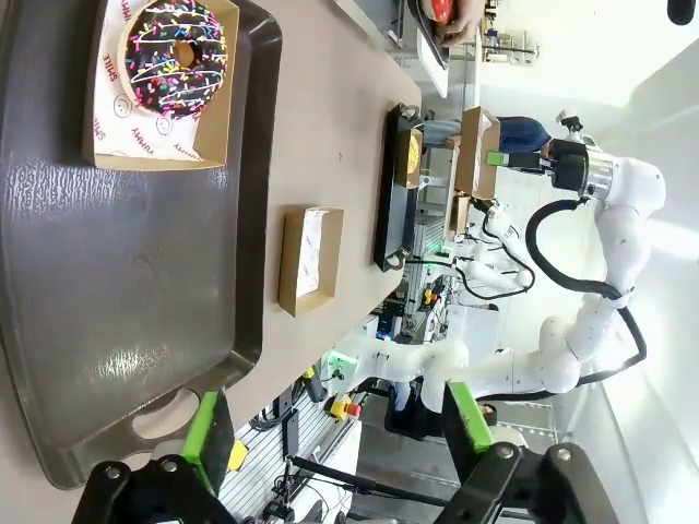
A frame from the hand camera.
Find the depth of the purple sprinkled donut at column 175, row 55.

Roughly 23.0 cm.

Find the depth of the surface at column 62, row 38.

Roughly 17.4 cm.

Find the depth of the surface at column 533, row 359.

Roughly 90.1 cm.

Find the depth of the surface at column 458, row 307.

Roughly 285.0 cm.

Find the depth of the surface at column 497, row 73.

Roughly 381.3 cm.

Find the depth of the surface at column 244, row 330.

Roughly 43.3 cm.

